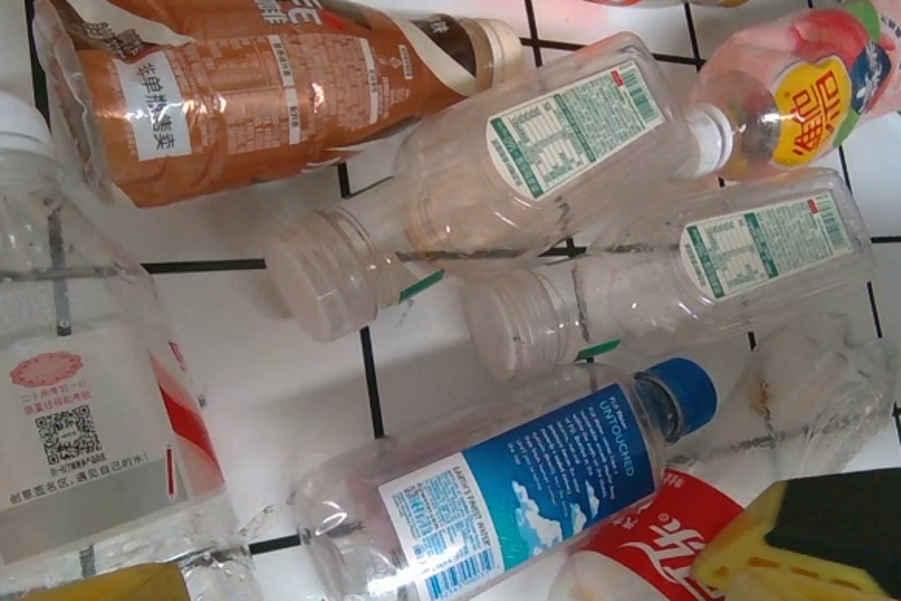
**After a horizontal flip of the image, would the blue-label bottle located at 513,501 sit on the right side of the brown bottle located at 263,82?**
No

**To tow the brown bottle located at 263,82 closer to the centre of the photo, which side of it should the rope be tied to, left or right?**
Right

